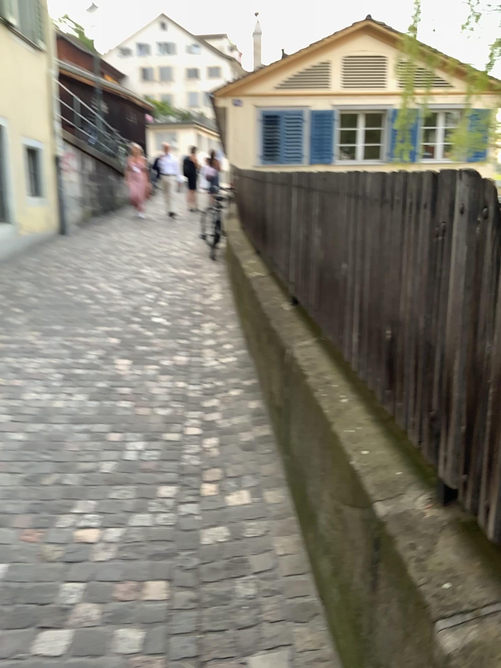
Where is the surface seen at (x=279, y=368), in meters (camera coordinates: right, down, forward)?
(0.13, 0.15, 2.48)

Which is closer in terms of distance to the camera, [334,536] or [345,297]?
[334,536]

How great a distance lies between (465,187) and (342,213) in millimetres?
836

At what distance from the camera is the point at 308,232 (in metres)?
2.31

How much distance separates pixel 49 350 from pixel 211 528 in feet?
7.95

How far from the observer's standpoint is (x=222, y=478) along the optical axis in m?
2.55

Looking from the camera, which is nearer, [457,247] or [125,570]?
[457,247]

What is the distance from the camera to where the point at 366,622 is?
1.28 m

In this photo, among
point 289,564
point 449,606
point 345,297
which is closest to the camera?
point 449,606

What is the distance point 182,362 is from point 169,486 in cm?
156

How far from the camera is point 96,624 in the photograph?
177 cm

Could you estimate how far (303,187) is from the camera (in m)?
2.35

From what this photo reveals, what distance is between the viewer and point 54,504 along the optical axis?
2354mm

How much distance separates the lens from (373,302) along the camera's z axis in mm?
1459

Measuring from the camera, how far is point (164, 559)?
205 cm

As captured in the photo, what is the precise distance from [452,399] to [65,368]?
322cm

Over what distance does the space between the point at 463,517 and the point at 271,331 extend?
1776mm

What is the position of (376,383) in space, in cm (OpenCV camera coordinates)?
(32, 13, 145)

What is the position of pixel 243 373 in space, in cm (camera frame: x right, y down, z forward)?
(-5, 26, 374)

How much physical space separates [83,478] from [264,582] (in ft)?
3.41

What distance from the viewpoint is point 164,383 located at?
361 cm

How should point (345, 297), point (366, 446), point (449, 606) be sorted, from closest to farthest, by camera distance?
point (449, 606)
point (366, 446)
point (345, 297)

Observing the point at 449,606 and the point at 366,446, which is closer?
the point at 449,606
